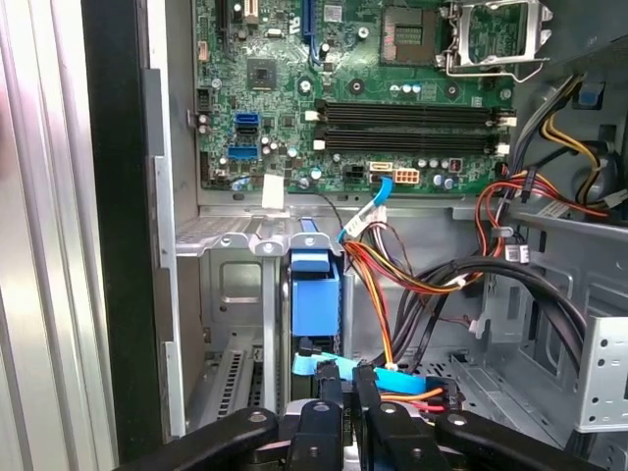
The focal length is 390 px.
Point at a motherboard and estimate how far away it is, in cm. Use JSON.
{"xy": [328, 95], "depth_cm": 30.2}
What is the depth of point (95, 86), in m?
0.140
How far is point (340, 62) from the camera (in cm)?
29.9
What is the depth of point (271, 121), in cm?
30.1
